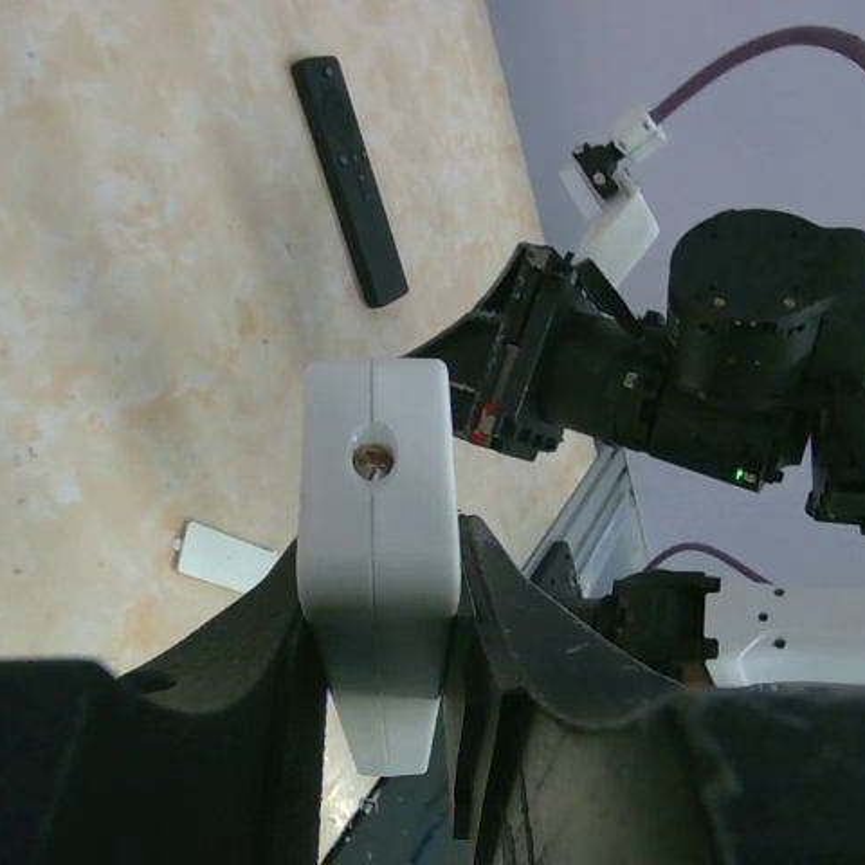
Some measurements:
What's the forward offset of the black remote at (319, 72) from the fingertips along the tool axis?
[A] 37 cm
[B] 26 cm
[C] 53 cm
[D] 76 cm
A
Where does the black remote at (319, 72) sit laterally compared with the fingertips?
[A] 5 cm to the left
[B] 5 cm to the right
A
